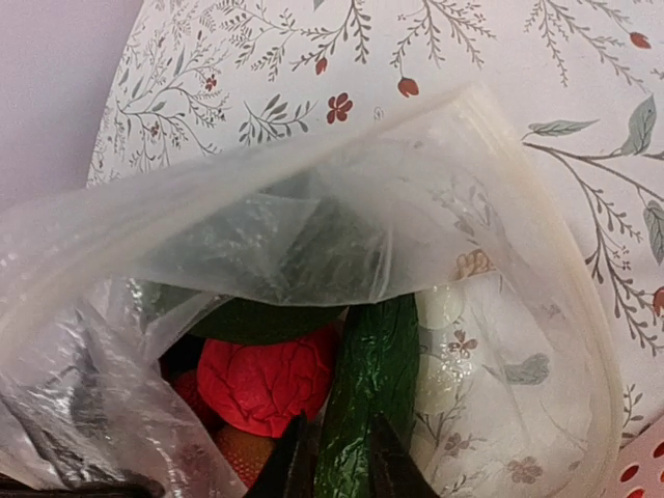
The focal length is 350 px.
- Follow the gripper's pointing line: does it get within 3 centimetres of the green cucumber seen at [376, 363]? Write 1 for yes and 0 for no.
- 1
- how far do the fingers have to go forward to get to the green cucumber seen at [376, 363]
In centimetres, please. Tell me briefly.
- Roughly 4 centimetres ahead of the tips.
